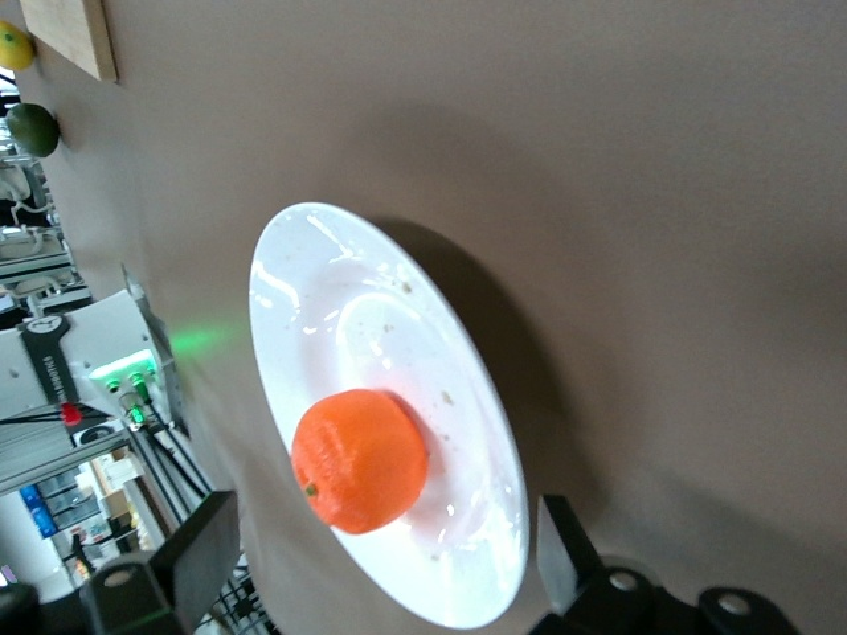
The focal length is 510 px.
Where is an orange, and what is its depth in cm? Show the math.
Location: (360, 462)
Edge pixels: (328, 397), (390, 520)
Apparent span = √((390 − 328)² + (520 − 397)²) = 138 px
Physical span ≈ 6.8 cm
Distance = focal length × physical span / apparent span = 510 × 6.8 / 138 = 25.1 cm
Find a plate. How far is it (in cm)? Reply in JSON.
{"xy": [348, 314], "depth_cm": 28.4}
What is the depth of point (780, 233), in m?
0.13
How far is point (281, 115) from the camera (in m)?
0.29
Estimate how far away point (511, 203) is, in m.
0.19
